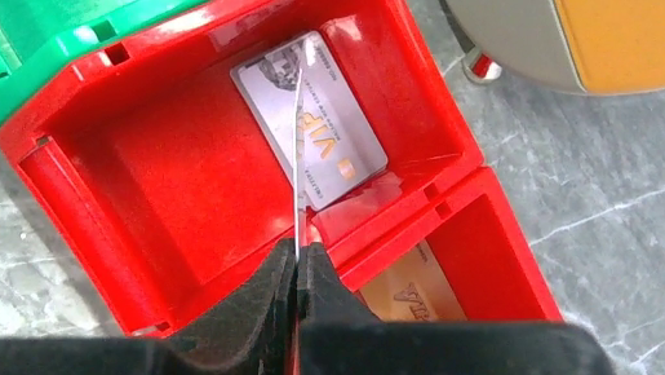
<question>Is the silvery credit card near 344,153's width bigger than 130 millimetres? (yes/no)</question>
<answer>No.</answer>
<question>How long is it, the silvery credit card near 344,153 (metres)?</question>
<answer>Approximately 0.088 metres.</answer>
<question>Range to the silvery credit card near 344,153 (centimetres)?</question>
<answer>Approximately 29.0 centimetres.</answer>
